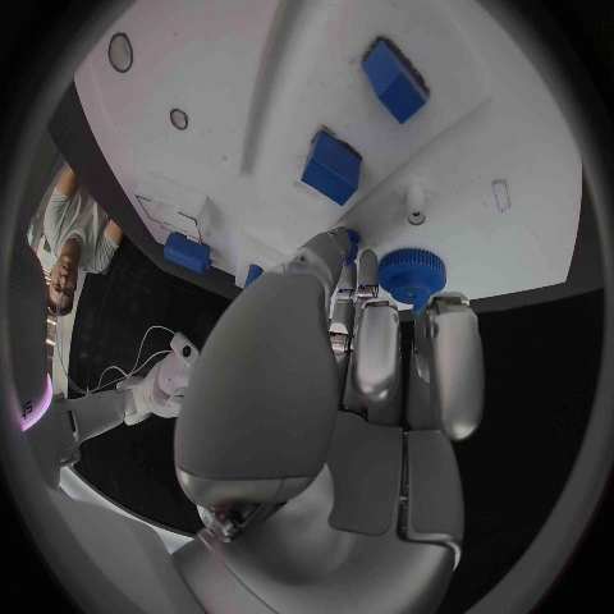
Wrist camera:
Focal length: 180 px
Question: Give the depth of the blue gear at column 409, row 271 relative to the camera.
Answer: 11.8cm

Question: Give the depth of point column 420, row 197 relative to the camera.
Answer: 6.7cm

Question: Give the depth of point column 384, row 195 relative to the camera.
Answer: 8.2cm

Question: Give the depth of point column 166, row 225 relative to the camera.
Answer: 14.1cm

